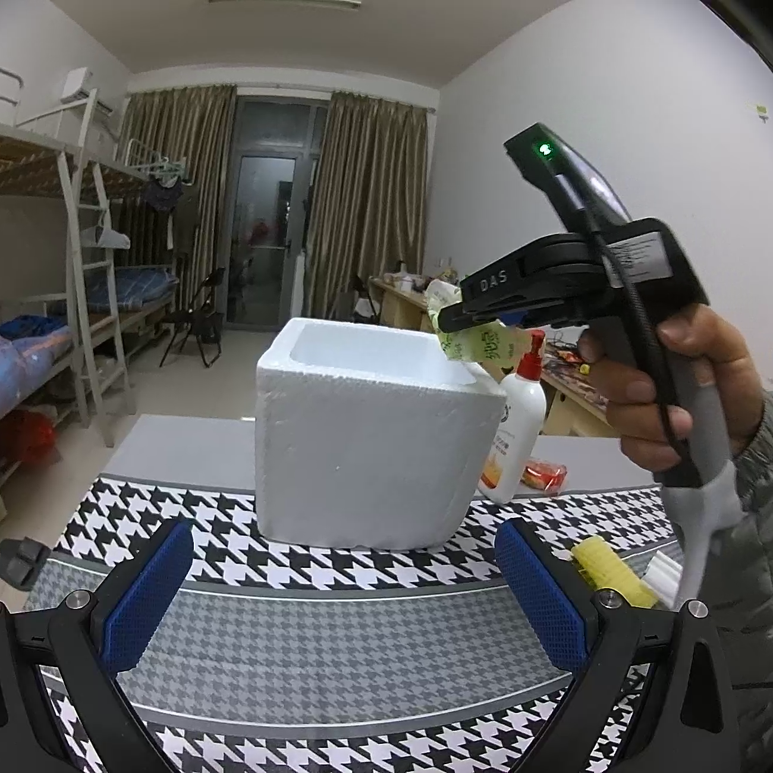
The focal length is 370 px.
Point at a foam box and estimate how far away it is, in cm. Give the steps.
Position in the image: (374, 433)
Edge pixels: (255, 426), (487, 450)
Span in pixels = √((487 − 255)² + (450 − 426)²) = 233 px
True span ≈ 17.1 cm
Depth = focal length × true span / span in pixels = 370 × 17.1 / 233 = 27.2 cm
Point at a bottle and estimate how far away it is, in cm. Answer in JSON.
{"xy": [523, 417], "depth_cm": 34.6}
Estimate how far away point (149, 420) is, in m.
0.459
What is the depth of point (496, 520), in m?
0.362
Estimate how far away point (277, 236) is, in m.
3.474
